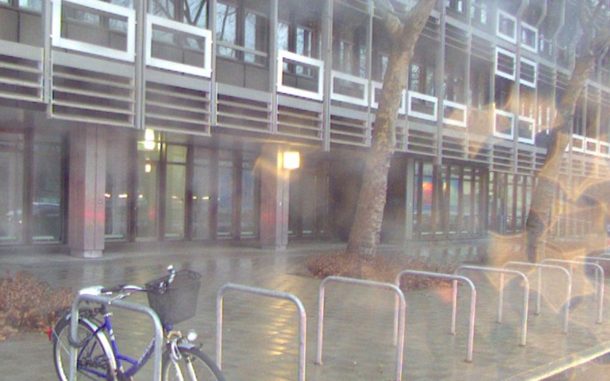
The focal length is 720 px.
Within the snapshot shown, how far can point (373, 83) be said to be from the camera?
78.9 ft

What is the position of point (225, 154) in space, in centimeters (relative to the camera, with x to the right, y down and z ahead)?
(-293, -127, 2671)

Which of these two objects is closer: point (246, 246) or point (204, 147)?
point (246, 246)

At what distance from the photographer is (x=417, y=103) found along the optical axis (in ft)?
94.3

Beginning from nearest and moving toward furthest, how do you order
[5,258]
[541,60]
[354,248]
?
[5,258] → [354,248] → [541,60]

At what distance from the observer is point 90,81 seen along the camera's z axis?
1573cm

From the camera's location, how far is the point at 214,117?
57.9 feet

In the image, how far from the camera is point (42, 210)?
22.1 metres

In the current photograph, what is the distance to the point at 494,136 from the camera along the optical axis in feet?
105

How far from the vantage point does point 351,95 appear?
2290 cm

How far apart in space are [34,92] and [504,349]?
9527 millimetres

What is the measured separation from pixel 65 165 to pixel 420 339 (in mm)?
12980

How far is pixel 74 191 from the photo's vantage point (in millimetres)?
16437

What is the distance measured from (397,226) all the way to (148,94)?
13709mm

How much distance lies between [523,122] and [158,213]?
2206cm

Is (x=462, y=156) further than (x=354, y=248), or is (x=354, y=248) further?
(x=462, y=156)

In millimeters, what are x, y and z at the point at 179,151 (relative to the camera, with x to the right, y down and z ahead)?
(-4083, -1254, 23472)

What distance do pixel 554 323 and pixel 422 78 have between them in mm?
22386

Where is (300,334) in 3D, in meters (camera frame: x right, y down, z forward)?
(-0.07, 1.61, 8.60)

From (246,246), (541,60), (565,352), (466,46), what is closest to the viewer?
(565,352)

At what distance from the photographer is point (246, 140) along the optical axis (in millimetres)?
22651

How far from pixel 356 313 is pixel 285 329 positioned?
6.54ft

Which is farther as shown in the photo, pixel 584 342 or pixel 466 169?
pixel 466 169
